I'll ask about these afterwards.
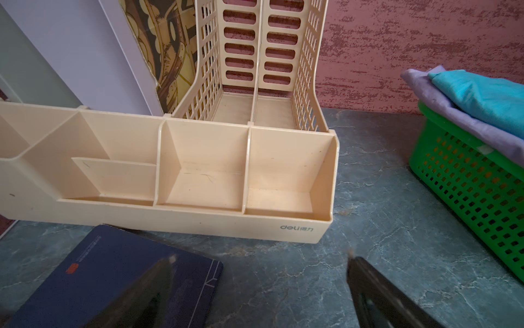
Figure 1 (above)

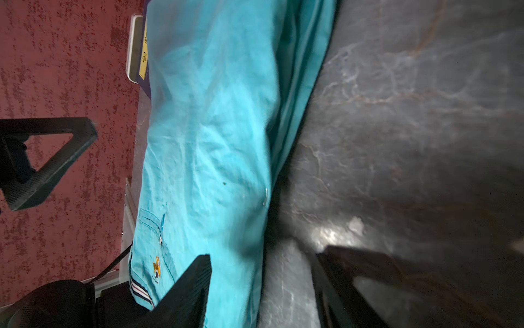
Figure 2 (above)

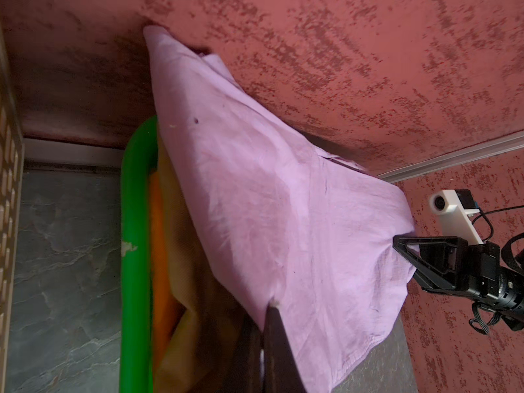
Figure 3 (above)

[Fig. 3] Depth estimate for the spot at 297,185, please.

19.8 centimetres.

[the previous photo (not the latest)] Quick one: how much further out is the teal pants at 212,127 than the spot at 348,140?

3.1 centimetres.

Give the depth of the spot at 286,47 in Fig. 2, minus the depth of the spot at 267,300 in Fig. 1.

-7.5 centimetres.

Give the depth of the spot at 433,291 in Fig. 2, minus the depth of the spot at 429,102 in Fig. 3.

-21.7 centimetres.

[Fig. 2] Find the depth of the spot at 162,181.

20.6 centimetres.

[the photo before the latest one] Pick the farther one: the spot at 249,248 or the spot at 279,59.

The spot at 249,248.

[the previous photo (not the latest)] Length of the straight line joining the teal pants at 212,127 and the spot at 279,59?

5.7 centimetres.

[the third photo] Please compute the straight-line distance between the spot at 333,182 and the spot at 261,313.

20.1 centimetres.

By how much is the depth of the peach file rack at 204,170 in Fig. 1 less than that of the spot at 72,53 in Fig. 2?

17.3 centimetres.

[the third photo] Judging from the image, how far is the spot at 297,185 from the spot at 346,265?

12.3 centimetres.

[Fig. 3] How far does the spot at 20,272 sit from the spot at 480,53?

43.9 centimetres.

